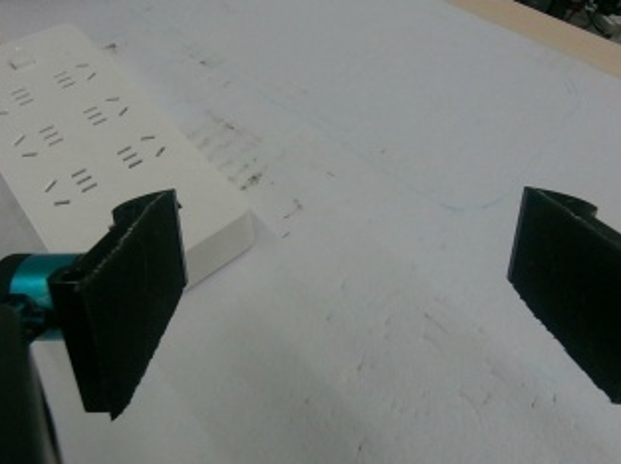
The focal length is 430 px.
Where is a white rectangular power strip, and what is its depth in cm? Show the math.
Position in the image: (86, 149)
Endpoints: (31, 218), (152, 104)
Apparent span = sqrt((152 - 31)^2 + (218 - 104)^2) = 166 px
Physical span ≈ 9.0 cm
Depth = focal length * physical span / apparent span = 430 * 9.0 / 166 = 23.3 cm
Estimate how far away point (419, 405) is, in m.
0.185
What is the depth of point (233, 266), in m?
0.222
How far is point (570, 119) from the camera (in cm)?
29.2
